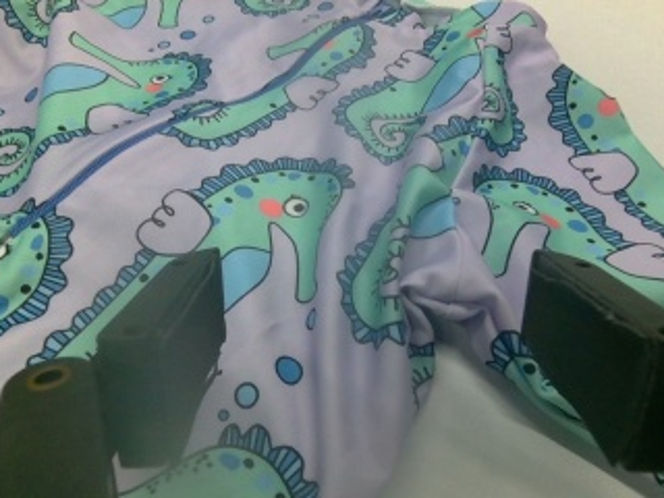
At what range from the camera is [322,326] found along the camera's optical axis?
13.2 centimetres

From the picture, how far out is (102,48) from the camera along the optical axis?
21.4cm

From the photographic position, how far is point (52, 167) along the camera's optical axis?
162 mm

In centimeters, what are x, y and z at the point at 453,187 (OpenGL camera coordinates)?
(4.2, 2.1, -15.7)

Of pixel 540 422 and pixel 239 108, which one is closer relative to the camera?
pixel 540 422

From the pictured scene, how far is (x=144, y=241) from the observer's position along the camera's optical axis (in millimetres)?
151

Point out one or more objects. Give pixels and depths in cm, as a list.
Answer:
- swimsuit [279, 156]: 17.9 cm

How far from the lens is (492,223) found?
0.149 metres

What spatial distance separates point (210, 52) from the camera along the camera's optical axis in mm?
226

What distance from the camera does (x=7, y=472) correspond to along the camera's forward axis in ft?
0.161

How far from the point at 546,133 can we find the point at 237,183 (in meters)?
0.131

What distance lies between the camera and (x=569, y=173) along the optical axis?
0.178 m

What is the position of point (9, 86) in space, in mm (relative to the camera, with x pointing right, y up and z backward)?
(-149, 75, -206)

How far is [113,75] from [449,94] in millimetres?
151

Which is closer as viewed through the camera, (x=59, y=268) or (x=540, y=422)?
(x=540, y=422)

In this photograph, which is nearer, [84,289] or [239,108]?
[84,289]

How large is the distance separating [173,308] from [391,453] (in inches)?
2.70

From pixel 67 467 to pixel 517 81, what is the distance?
8.40 inches
